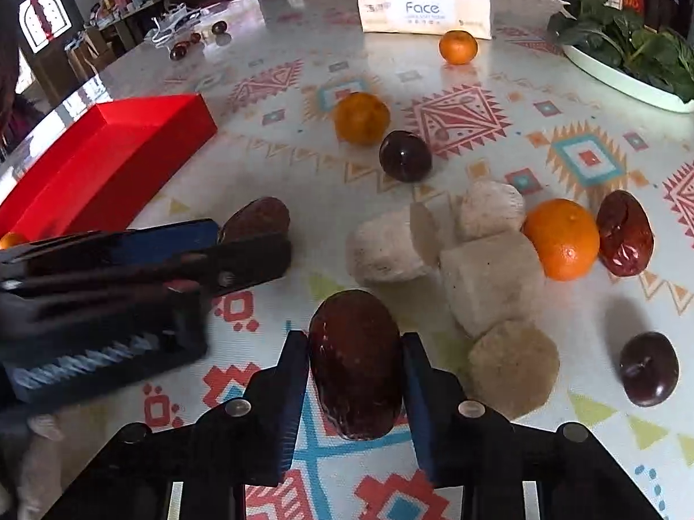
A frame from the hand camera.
> Swiping on a touchscreen showing this image from the dark round fruit at (404, 153) straight over to the wrinkled red date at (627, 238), would the swipe go left or right?
Right
> Which side of the dark round fruit at (404, 153), right or left in the image, would need padding to protect it from a sideways knock against the orange at (563, 233)?
Right
> Would the camera flash's light be stronger by the time it reached the wrinkled red date than at the dark round fruit at (404, 153)?
Yes
> With scissors working up from the picture's bottom, which of the dark round fruit at (404, 153) or the wrinkled red date do they reach first?
The wrinkled red date
> Would it be a mistake to say the dark round fruit at (404, 153) is farther from the camera than the wrinkled red date?
No
> Ranking the objects by how close they appear to the image's bottom edge, closest first, does the dark round fruit at (404, 153) rank above the wrinkled red date?
No
